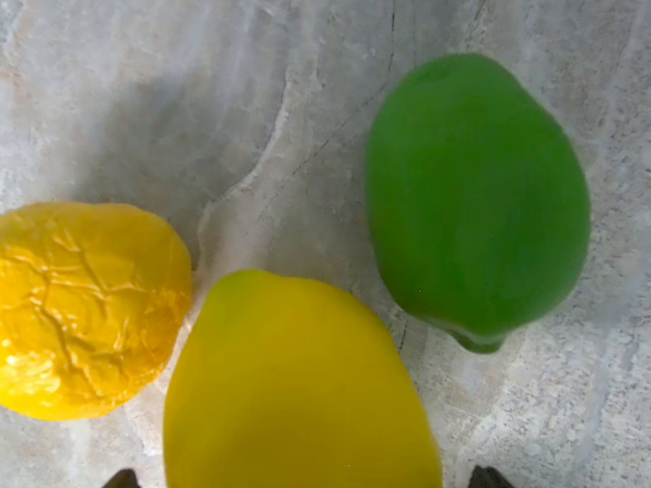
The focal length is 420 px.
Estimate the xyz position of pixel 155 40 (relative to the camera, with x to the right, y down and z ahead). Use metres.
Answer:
(-0.057, -0.063, 0.138)

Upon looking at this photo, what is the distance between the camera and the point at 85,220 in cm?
9.9

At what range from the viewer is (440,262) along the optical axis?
0.092 meters

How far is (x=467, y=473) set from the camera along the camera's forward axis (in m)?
0.136

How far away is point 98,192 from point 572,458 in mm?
174

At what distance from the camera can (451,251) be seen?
9.1 cm

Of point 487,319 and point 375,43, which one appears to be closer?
point 487,319

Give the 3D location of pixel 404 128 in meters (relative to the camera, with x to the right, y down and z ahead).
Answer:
(0.018, -0.024, 0.096)

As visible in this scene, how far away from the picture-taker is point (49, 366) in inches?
3.65

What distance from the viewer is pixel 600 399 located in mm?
132

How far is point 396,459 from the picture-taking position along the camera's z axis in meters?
0.082

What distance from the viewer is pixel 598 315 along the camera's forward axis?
0.432 ft

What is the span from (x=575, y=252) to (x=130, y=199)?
13.0 centimetres

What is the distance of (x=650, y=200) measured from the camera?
13.0 centimetres

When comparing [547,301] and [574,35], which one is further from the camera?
[574,35]

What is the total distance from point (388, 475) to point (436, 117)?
69 millimetres

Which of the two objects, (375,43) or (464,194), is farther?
(375,43)

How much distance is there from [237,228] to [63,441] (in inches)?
3.83

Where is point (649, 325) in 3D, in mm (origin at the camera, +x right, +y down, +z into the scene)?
(96, 23, 131)

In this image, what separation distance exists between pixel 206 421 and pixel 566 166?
88 mm
